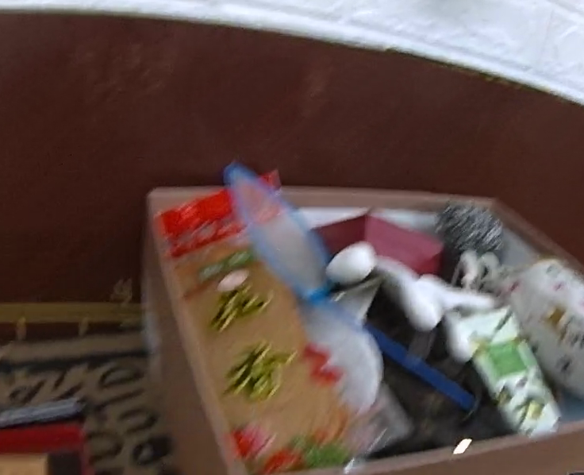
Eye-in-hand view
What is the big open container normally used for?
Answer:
Storing or carrying things
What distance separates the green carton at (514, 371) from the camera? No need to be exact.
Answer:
Roughly 0.32m.
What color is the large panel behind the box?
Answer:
Dark brown
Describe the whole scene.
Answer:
An open tan box is filled with a jumble of items, including a blue-rimmed object with pale see-through panels, a white bendy-looking object, a green and white package and a clear bag with shiny decorations. Behind it is a dark brown panel below a white wall. A patterned mat with dark lettering is partly visible at the lower left.
